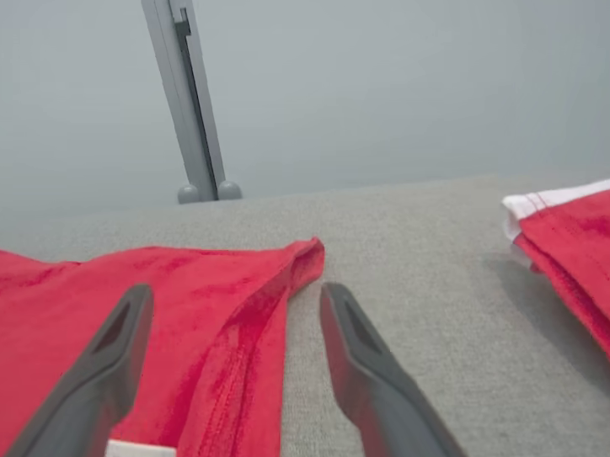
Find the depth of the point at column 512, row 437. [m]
0.177
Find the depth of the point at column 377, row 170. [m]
0.715
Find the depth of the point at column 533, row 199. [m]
0.243
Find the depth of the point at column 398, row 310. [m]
0.239
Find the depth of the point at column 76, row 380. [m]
0.067
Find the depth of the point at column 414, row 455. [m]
0.065
